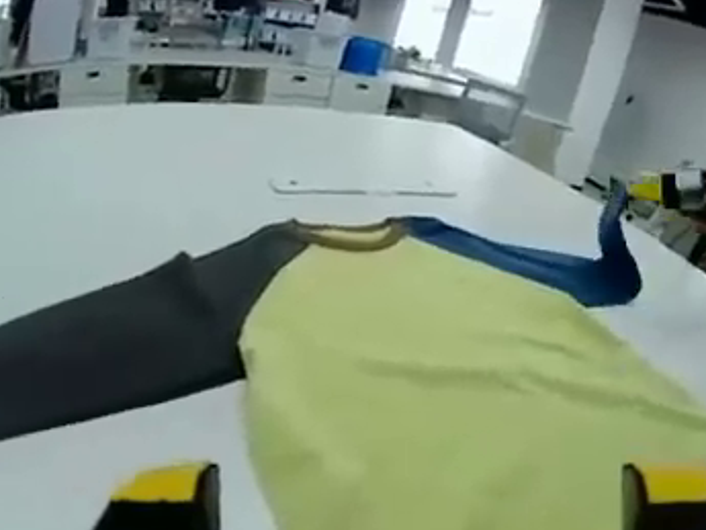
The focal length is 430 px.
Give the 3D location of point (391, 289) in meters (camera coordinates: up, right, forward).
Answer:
(-0.022, 0.035, 0.385)

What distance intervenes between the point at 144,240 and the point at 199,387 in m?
0.205

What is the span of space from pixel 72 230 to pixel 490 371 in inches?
16.87

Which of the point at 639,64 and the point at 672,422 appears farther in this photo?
the point at 639,64

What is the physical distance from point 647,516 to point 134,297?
0.349 m

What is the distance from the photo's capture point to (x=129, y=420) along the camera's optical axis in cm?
22.0

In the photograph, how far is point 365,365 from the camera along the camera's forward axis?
0.293 metres

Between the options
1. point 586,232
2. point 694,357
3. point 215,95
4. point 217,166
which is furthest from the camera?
point 215,95

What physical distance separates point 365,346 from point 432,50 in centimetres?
688.4

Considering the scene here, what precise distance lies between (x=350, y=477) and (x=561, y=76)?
4782 mm

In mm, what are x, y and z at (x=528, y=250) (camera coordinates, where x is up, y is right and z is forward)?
(21, 229, 532)

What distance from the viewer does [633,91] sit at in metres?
4.159

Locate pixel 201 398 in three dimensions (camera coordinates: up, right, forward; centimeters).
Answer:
(-8.0, -9.6, 24.8)

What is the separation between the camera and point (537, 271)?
480 mm

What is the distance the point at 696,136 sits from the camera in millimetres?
3538

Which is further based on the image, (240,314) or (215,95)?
(215,95)

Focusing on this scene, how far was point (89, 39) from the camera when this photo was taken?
5.840 feet

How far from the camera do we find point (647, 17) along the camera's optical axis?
3.755 metres

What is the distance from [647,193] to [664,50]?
528.1 centimetres

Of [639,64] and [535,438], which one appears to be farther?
[639,64]

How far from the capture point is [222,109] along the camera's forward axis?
967 mm

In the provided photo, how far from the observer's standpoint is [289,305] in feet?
1.107

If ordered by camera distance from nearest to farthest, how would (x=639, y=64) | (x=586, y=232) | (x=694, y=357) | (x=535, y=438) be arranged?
(x=535, y=438), (x=694, y=357), (x=586, y=232), (x=639, y=64)
